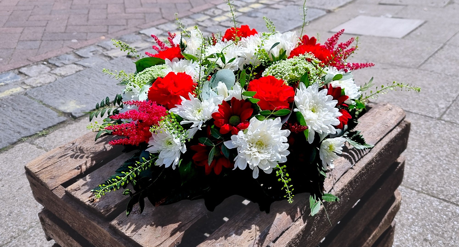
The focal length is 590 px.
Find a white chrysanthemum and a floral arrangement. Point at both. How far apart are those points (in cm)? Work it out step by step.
White chrysanthemum: at (260, 145), depth ≈ 78.5 cm
Floral arrangement: at (235, 116), depth ≈ 80.4 cm
Difference in the image plane ≈ 5.2 cm
Depth difference = 80.4 - 78.5 = 1.9 cm
Distance = √(difference in the image plane² + depth difference²) = √(5.2² + 1.9²) = 5.5 cm
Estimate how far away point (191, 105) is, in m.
0.809
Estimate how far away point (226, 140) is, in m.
0.801
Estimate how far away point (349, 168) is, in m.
0.939
